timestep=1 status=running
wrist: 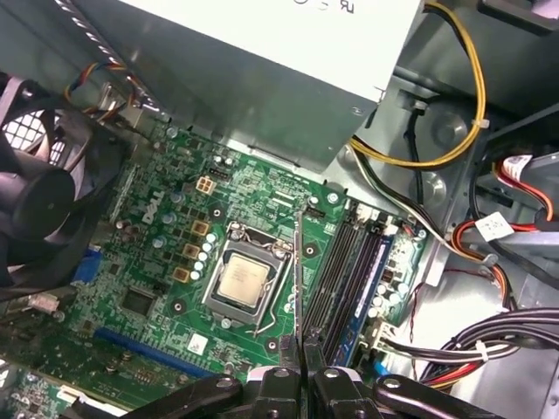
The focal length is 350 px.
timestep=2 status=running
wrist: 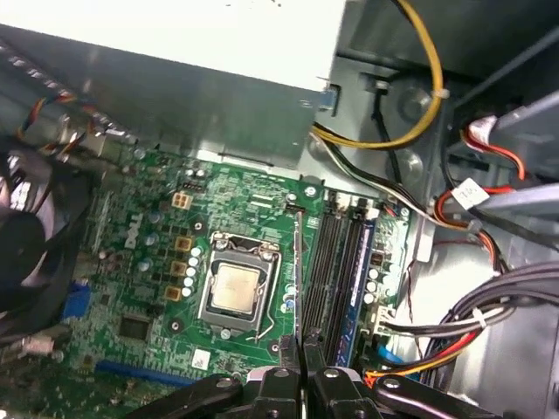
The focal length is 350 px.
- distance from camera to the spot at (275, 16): 0.122 metres
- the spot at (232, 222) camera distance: 0.258 metres
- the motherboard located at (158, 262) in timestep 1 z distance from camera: 0.257 metres
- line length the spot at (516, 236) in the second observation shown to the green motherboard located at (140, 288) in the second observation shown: 0.260 metres
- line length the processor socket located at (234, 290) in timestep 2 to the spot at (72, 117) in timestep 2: 0.157 metres
